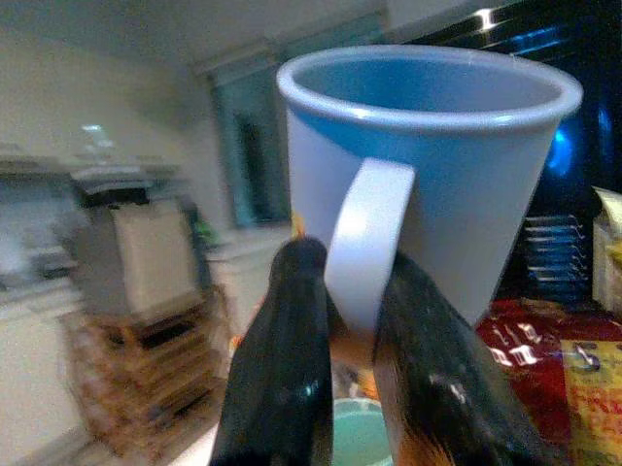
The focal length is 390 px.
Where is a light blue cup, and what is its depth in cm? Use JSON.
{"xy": [467, 118], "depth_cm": 8.3}
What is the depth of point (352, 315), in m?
0.076
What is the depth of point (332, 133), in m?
0.091
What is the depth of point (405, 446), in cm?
6.5
